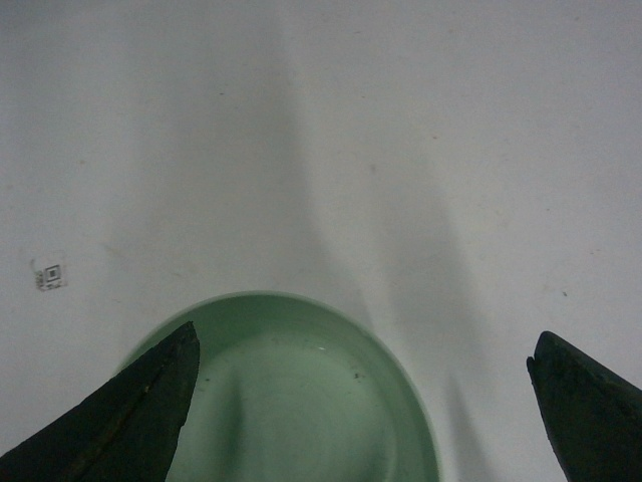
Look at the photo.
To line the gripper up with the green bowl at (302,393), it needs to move 2.2 centimeters to the left.
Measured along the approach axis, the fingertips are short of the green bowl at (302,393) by 4.5 centimeters.
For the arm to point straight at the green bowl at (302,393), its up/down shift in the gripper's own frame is 7.4 centimeters down.
